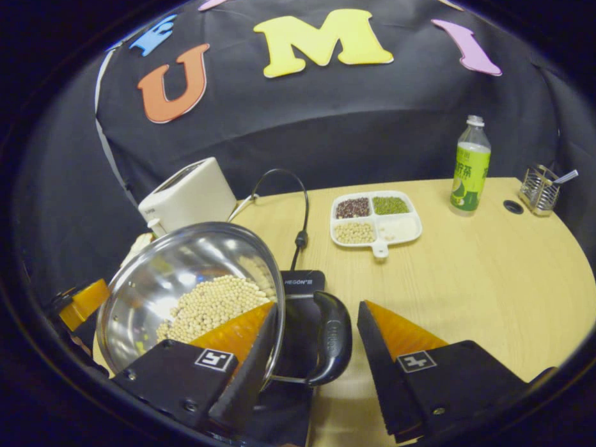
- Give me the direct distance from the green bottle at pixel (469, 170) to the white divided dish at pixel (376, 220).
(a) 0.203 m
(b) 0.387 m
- (a) 0.203 m
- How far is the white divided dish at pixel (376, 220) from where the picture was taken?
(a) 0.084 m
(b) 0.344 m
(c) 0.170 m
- (b) 0.344 m
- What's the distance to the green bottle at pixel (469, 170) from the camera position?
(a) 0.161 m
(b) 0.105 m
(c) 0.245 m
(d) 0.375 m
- (c) 0.245 m
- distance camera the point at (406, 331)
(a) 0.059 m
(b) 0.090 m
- (b) 0.090 m
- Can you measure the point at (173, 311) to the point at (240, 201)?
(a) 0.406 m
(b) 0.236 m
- (a) 0.406 m
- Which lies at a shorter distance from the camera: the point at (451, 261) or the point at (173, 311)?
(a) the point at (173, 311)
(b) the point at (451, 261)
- (a) the point at (173, 311)
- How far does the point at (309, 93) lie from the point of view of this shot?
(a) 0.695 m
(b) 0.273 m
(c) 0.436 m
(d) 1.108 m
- (c) 0.436 m
